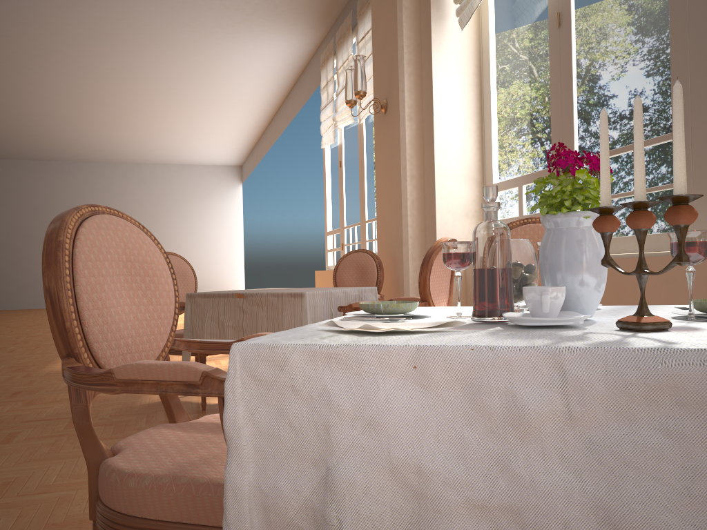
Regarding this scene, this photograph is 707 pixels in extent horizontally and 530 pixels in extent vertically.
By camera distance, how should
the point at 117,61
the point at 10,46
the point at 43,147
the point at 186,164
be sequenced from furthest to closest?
the point at 186,164 > the point at 43,147 > the point at 117,61 > the point at 10,46

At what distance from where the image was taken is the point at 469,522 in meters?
0.71

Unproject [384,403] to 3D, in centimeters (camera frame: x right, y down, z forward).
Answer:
(4, 16, 74)

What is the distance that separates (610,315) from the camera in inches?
43.7

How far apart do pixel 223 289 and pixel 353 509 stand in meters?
17.6

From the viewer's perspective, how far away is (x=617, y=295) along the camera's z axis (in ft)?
8.72

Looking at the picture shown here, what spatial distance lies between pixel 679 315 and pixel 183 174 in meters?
17.6

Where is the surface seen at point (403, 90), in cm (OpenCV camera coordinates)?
(34, -123, 411)

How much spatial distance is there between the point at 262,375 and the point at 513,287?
50 centimetres

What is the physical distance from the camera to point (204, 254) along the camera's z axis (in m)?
17.8

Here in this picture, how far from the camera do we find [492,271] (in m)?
0.98

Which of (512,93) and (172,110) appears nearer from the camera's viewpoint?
(512,93)

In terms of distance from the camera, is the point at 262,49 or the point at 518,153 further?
the point at 262,49

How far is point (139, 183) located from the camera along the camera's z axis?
56.6 feet

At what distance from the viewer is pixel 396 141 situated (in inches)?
165

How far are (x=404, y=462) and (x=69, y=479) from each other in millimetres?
2072

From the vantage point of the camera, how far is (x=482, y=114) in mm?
4061

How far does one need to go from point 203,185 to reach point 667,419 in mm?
17936

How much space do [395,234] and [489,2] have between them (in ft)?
5.31

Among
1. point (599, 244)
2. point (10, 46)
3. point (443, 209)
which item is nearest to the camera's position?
point (599, 244)

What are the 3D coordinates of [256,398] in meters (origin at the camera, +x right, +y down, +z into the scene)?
(-0.13, 0.16, 0.79)

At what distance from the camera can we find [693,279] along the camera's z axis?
0.94m
